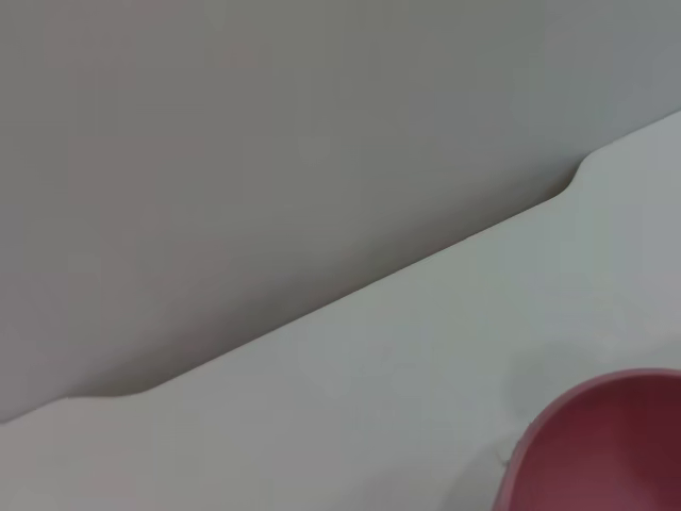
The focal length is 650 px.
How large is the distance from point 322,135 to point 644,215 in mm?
232

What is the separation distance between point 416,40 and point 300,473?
242 millimetres

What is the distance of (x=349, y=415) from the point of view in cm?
35.9

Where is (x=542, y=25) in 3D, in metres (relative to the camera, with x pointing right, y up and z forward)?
(0.127, 0.143, 0.400)

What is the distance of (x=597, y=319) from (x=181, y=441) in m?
0.249

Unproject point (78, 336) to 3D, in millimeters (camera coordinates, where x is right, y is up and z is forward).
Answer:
(-144, -45, 370)

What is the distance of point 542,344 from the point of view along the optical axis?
377 mm

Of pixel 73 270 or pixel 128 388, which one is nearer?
pixel 73 270

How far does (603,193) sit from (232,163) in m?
0.271

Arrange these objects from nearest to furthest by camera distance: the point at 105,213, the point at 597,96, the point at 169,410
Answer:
the point at 105,213
the point at 169,410
the point at 597,96

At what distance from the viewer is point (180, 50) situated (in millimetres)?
301

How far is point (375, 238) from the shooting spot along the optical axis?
1.447ft

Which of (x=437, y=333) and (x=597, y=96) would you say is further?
(x=597, y=96)

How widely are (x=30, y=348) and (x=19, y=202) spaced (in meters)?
0.094

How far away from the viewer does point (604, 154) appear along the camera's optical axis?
49.5 centimetres

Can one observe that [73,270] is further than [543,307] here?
No

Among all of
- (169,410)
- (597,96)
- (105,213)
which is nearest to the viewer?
(105,213)

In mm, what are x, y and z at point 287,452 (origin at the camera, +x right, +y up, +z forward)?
(-24, -104, 348)

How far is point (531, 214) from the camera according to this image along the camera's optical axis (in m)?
0.458

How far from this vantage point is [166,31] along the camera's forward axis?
29.3cm

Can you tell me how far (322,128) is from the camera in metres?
0.366

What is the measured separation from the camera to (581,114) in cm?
46.9

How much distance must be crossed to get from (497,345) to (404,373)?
0.187 feet
